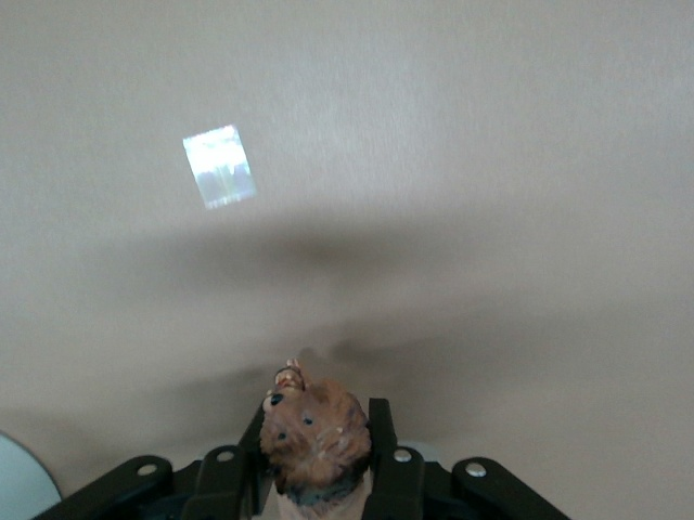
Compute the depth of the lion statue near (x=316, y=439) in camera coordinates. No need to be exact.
12 cm
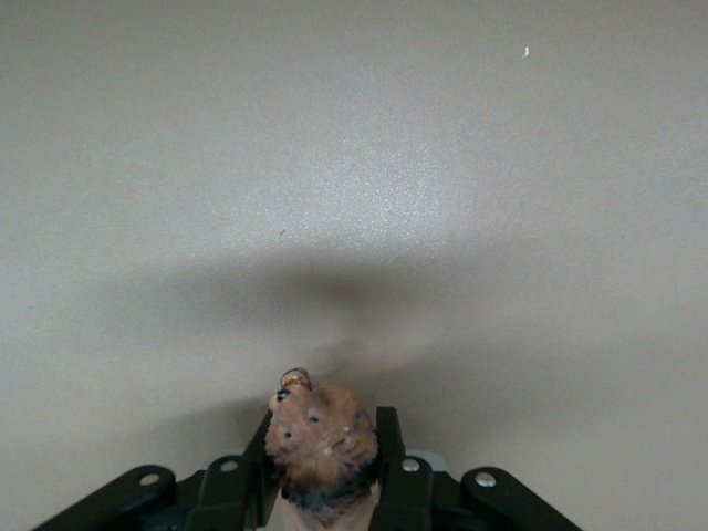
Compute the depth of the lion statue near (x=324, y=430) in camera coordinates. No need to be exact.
12 cm
